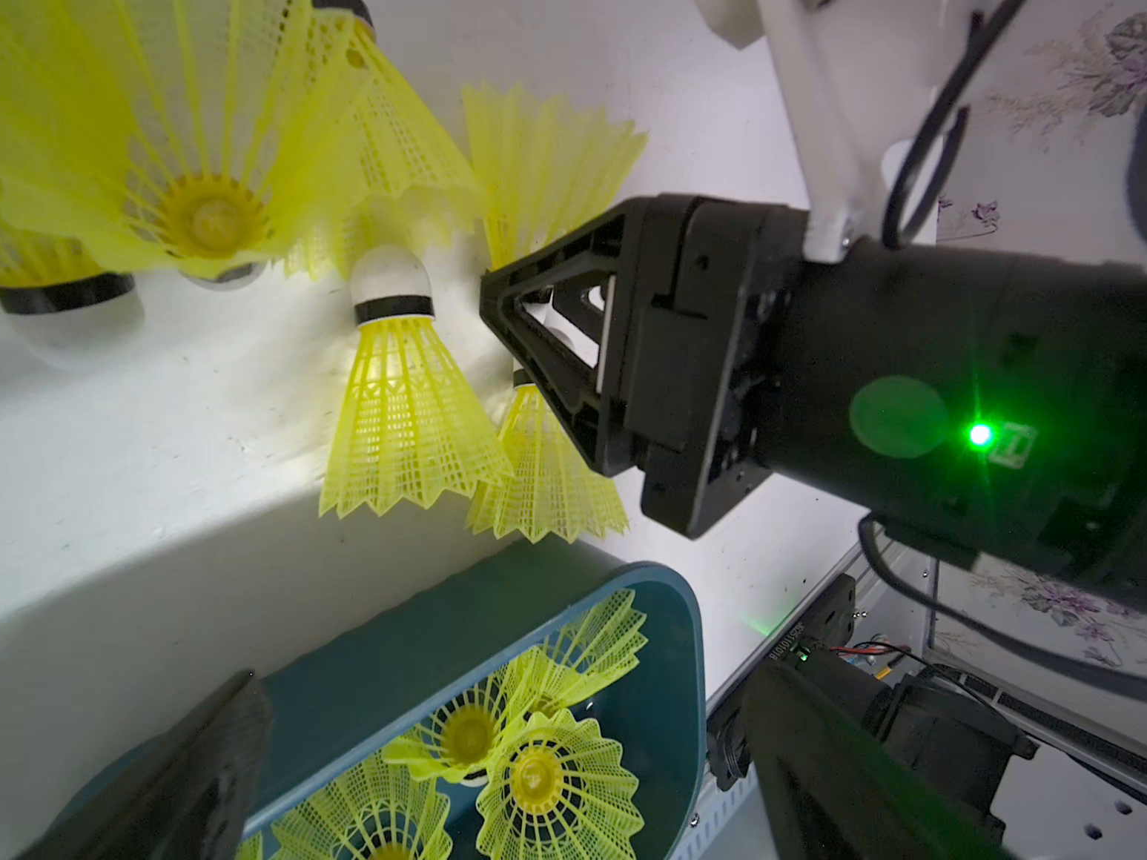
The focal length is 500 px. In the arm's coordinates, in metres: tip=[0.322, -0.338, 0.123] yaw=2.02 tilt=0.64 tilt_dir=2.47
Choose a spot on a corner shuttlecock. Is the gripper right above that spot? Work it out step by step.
Corner shuttlecock: at (450, 746)
Spot straight below the gripper: (350, 501)
Gap right in the image ~ 0.023 m
Gap up in the image ~ -0.089 m
Image right, in the arm's axes = (cos(yaw), sin(yaw)) = (cos(2.02), sin(2.02)) = (-0.434, 0.901)
Image up, in the arm's axes = (-sin(yaw), cos(yaw)) = (-0.901, -0.434)
Move = gap right * image right + gap up * image up = 0.023 * (-0.434, 0.901) + (-0.089) * (-0.901, -0.434) = (0.070, 0.059) m
Target = tip + move = (0.322, -0.338) + (0.070, 0.059) = (0.392, -0.279) m
Length of the move = sqrt(0.070**2 + 0.059**2) = 0.092 m
Lined up (within 0.02 m)? 0.092 >= 0.02, so no
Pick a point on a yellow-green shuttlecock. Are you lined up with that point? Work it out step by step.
Yellow-green shuttlecock: at (554, 802)
Spot straight below the gripper: (350, 501)
Gap right in the image ~ 0.070 m
Gap up in the image ~ -0.137 m
Image right, in the arm's axes = (cos(yaw), sin(yaw)) = (cos(2.02), sin(2.02)) = (-0.434, 0.901)
Image up, in the arm's axes = (-sin(yaw), cos(yaw)) = (-0.901, -0.434)
Move = gap right * image right + gap up * image up = 0.070 * (-0.434, 0.901) + (-0.137) * (-0.901, -0.434) = (0.093, 0.123) m
Target = tip + move = (0.322, -0.338) + (0.093, 0.123) = (0.415, -0.215) m
Length of the move = sqrt(0.093**2 + 0.123**2) = 0.154 m
Lined up (within 0.02 m)? 0.154 >= 0.02, so no
